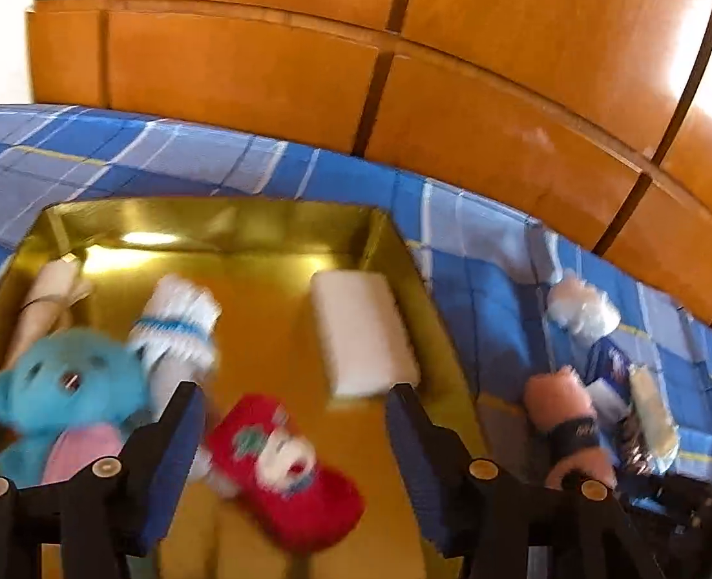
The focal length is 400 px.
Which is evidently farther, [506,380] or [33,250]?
[506,380]

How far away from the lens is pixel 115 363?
162 millimetres

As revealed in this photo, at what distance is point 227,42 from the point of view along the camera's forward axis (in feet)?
1.27

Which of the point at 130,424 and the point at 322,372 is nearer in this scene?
the point at 130,424

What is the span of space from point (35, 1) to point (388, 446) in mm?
810

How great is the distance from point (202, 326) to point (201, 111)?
1.223 feet

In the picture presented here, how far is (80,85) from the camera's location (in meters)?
0.43

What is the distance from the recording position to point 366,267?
32.5 cm

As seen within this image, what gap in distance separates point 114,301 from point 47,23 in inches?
21.11

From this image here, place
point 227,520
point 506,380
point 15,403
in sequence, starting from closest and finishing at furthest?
1. point 15,403
2. point 227,520
3. point 506,380

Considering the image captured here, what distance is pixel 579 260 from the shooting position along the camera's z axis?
0.43 m

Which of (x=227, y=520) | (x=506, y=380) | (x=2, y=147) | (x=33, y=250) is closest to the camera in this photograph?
(x=227, y=520)

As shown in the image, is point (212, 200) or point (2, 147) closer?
point (212, 200)

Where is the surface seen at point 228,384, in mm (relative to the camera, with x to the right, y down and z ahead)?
(-76, 58, 226)

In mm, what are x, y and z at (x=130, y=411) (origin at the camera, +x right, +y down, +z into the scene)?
(-106, 60, 162)

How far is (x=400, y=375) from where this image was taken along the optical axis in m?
0.24

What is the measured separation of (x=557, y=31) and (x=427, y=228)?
274 millimetres

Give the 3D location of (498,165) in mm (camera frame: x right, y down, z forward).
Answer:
(179, -150, 451)

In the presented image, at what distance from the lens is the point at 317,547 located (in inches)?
6.57

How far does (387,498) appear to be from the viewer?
0.20 m

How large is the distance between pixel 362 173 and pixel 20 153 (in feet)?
1.34

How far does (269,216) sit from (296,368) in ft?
0.38

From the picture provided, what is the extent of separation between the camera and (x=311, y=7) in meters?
0.35
